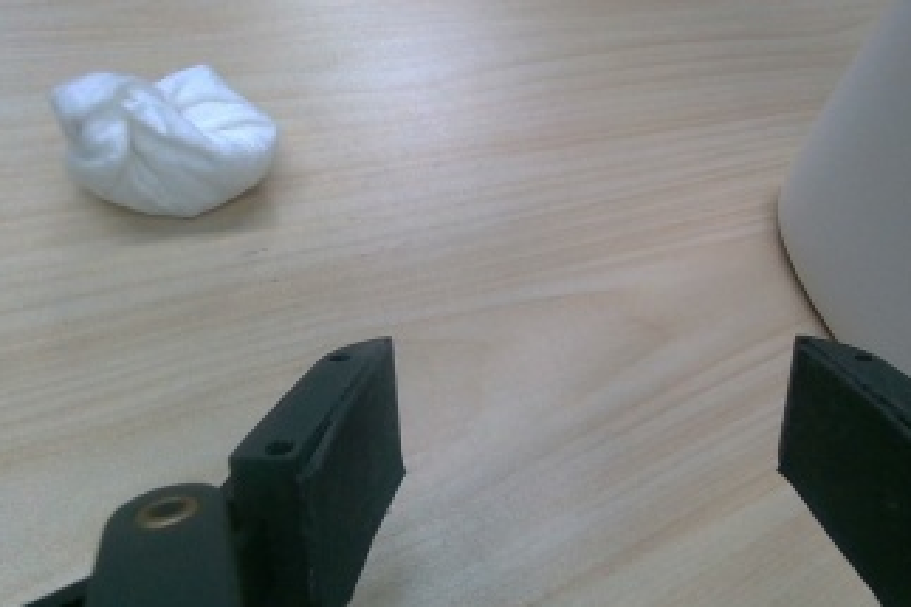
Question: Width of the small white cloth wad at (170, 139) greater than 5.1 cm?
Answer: No

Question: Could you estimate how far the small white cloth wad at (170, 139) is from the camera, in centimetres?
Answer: About 14.4 cm

